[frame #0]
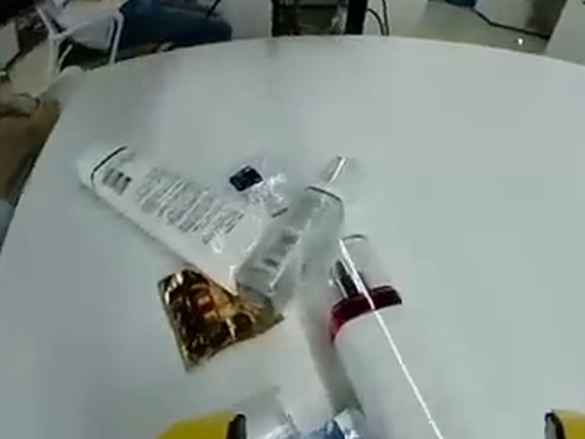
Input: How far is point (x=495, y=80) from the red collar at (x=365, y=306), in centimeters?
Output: 41.1 cm
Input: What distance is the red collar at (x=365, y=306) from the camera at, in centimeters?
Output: 17.6 cm
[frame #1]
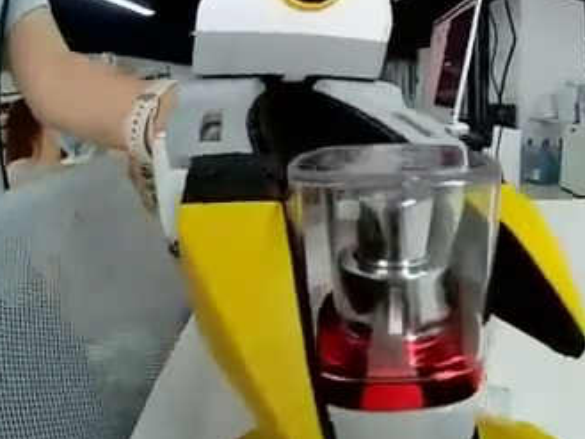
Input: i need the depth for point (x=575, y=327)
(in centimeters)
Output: 6.4 cm
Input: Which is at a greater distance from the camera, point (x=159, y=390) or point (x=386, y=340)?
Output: Point (x=159, y=390)
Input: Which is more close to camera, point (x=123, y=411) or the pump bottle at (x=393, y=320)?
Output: The pump bottle at (x=393, y=320)
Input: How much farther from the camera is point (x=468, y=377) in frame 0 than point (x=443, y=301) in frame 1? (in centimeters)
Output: 11.9 cm
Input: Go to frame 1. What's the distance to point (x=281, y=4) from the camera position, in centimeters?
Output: 12.0 cm
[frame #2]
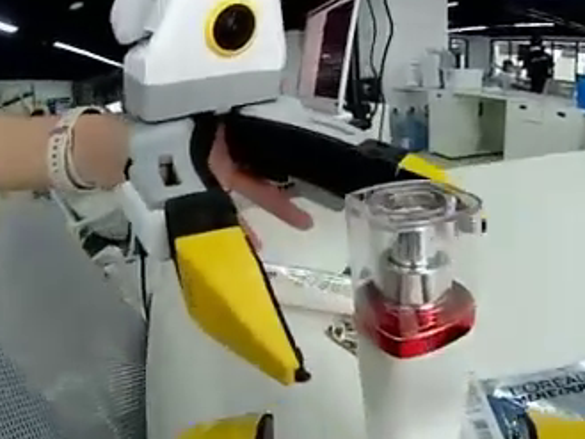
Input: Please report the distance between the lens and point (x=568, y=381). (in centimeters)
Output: 19.3 cm
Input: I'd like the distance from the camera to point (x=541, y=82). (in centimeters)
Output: 349.6 cm
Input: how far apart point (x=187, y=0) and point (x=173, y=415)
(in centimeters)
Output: 26.2 cm
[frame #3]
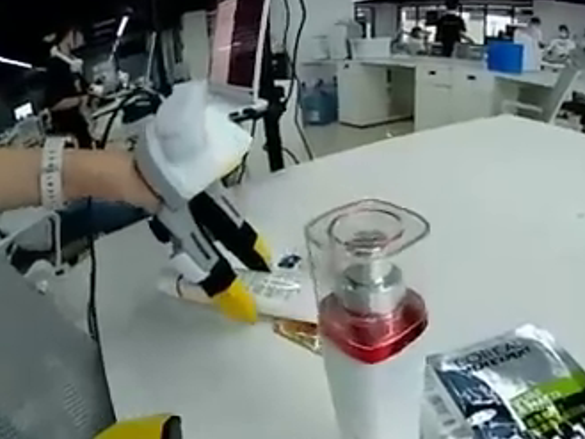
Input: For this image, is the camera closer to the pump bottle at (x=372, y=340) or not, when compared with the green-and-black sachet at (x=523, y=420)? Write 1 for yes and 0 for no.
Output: 1
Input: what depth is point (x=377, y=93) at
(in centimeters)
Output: 361.8 cm
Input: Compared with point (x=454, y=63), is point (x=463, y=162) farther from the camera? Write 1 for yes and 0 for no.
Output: 0
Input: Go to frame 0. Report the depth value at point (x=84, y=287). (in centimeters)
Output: 23.1 cm
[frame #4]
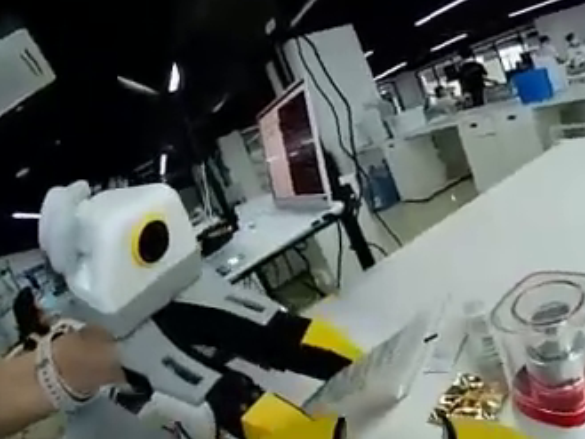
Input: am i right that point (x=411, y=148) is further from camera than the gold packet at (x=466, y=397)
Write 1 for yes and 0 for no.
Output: 1
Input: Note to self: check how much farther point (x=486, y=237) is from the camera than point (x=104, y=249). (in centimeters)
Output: 39.1 cm
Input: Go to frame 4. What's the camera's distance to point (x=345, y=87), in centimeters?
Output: 449.9 cm
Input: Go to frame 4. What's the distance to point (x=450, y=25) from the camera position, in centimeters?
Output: 473.7 cm
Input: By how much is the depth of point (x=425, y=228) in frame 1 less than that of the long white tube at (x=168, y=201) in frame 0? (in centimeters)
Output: 18.7 cm
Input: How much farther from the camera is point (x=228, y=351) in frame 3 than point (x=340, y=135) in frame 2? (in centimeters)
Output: 13.6 cm
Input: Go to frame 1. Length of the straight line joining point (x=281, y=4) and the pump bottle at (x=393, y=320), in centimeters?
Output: 11.4 cm
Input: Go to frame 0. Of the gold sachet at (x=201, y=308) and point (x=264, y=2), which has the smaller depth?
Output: The gold sachet at (x=201, y=308)
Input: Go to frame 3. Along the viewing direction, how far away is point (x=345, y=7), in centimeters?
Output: 412.0 cm
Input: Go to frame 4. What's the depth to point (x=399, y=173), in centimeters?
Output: 373.5 cm
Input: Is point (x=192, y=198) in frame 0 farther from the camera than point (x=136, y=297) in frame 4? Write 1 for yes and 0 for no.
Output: 1
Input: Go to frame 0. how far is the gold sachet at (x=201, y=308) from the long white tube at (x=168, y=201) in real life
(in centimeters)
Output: 7.6 cm
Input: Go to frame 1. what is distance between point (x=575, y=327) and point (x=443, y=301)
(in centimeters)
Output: 3.7 cm
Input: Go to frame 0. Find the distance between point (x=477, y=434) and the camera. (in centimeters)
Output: 15.7 cm
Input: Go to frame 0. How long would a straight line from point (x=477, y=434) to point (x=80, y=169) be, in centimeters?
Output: 33.8 cm
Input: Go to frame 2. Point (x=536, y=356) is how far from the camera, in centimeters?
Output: 22.8 cm
